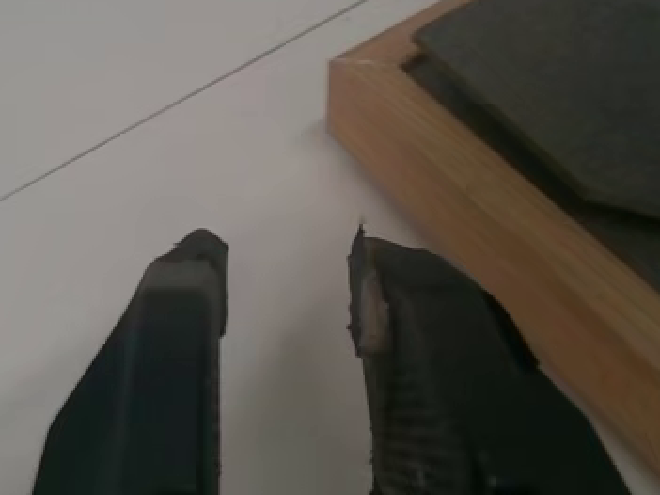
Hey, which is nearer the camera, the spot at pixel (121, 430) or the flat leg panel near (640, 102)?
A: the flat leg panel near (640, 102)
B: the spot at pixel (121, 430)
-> B
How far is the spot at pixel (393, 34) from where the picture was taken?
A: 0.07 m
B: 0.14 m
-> B
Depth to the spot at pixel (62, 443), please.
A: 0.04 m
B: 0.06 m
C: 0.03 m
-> B
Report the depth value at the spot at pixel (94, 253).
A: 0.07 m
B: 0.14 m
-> B
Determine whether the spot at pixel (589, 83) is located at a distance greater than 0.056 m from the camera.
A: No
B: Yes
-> B
